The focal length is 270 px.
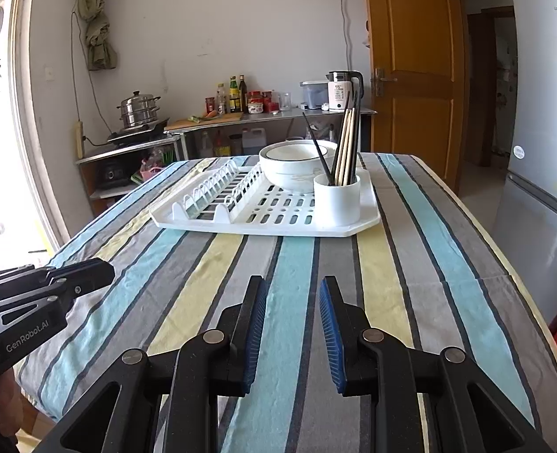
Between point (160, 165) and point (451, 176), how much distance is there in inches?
80.57

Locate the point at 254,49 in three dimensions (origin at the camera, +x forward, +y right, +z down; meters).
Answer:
(1.555, -0.177, -1.197)

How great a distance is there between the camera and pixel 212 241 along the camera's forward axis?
0.395m

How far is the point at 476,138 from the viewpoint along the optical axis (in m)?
2.431

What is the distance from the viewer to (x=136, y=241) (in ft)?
1.356

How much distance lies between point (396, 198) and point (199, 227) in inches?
13.71

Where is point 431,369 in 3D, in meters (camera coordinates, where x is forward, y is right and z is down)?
(0.064, 0.045, 0.044)

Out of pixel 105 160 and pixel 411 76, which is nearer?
pixel 411 76

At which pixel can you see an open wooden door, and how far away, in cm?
(416,52), 129.1 cm

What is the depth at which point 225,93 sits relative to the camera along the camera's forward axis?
5.493 feet

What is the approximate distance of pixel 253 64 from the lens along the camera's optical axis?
5.281ft

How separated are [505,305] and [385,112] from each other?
155.7 cm

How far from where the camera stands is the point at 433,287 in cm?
26.6

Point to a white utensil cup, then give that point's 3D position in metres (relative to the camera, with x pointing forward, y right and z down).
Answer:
(337, 200), at (0.362, 0.079, -0.035)

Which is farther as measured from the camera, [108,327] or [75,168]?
[75,168]

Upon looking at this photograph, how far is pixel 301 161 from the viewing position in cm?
43.4

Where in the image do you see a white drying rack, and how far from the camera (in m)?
[266, 229], 0.382 m

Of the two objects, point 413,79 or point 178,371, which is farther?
point 413,79

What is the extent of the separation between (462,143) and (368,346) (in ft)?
7.143

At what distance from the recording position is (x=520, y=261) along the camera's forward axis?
714 millimetres
